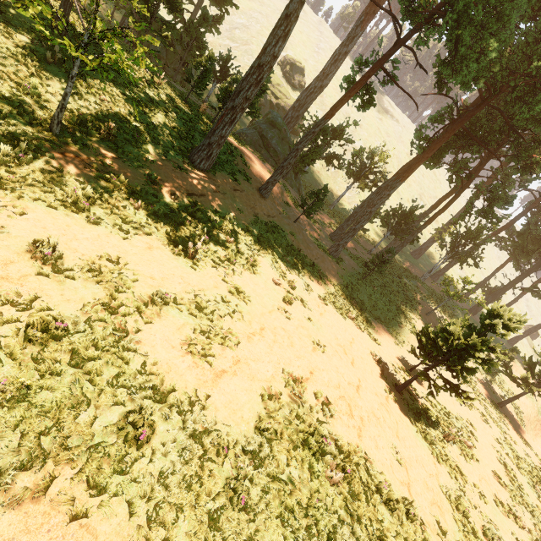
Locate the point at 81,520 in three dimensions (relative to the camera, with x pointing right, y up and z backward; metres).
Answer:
(-2.34, -3.09, -3.35)

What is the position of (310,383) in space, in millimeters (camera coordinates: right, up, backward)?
(1229, -3455, -8281)

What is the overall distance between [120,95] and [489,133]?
2625 cm

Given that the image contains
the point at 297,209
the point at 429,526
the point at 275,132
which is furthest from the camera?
the point at 275,132

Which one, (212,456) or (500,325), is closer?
(212,456)

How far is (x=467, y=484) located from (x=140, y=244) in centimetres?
1561

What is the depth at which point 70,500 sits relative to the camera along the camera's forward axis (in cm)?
339

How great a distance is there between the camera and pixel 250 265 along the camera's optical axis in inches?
473

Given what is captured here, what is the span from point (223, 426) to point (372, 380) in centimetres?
914

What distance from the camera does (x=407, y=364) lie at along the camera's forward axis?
17.7m

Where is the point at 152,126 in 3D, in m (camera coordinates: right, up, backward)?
(-5.84, 7.13, -13.39)

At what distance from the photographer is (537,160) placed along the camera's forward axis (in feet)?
69.2

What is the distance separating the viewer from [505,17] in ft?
42.4

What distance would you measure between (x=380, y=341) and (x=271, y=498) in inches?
583

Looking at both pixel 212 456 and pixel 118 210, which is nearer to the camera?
pixel 212 456

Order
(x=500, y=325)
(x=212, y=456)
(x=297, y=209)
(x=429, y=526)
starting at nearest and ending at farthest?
(x=212, y=456), (x=429, y=526), (x=500, y=325), (x=297, y=209)

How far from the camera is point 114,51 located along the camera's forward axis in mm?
9547

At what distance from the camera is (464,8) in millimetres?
12602

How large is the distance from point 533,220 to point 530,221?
0.42 m

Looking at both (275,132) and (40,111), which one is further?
(275,132)

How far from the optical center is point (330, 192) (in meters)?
40.4

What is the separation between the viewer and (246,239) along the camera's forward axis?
1369 cm

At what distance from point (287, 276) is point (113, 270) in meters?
8.98
